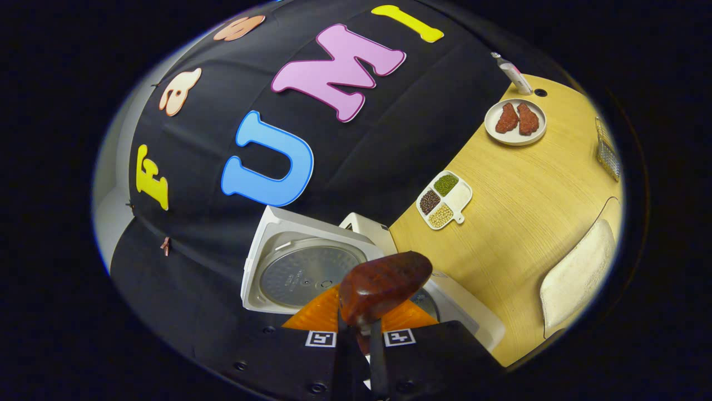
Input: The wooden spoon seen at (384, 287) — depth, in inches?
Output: about 3.1 in
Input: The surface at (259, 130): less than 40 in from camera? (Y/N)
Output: Y
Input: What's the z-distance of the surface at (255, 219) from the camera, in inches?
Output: about 23.1 in
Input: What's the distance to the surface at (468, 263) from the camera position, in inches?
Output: about 13.4 in
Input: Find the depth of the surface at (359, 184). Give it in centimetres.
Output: about 61.4 cm
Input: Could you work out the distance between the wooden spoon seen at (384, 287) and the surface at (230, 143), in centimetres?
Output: about 63.6 cm
